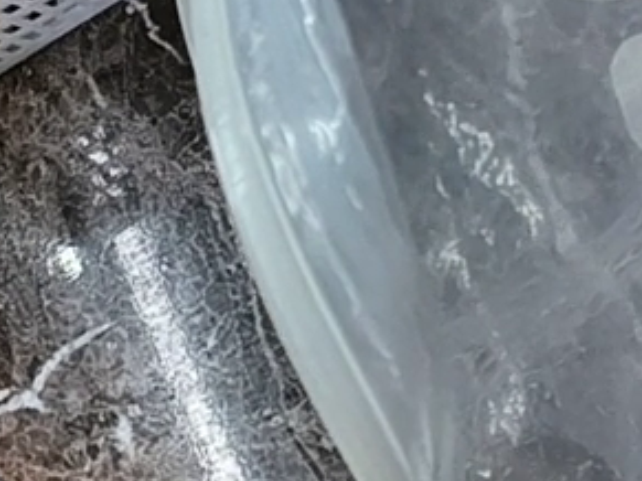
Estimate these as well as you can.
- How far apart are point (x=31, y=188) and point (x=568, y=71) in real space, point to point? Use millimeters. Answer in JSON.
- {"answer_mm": 201}
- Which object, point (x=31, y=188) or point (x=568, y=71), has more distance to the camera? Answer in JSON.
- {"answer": "point (x=31, y=188)"}
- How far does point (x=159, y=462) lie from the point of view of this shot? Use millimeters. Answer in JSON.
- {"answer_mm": 244}
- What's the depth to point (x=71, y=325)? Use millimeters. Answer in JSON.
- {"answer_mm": 264}
